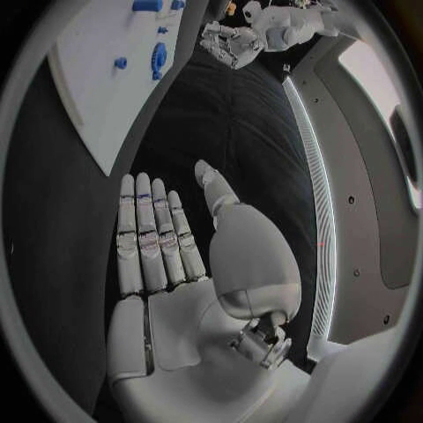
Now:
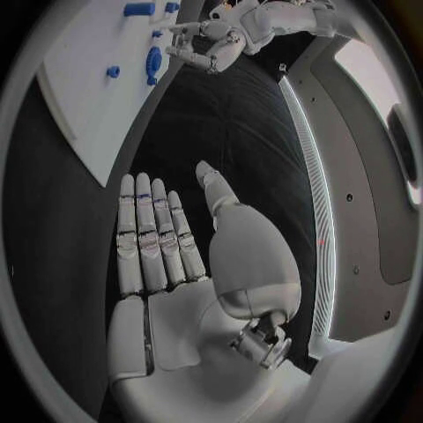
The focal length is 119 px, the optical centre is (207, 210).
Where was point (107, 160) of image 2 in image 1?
[111, 150]
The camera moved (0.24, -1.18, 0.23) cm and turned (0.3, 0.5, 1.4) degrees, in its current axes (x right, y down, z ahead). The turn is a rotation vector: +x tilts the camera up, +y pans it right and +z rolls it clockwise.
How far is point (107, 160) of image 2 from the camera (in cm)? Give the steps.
In image 1: (111, 150)
Lens distortion: too large to triangulate
Depth ≈ 17.3 cm
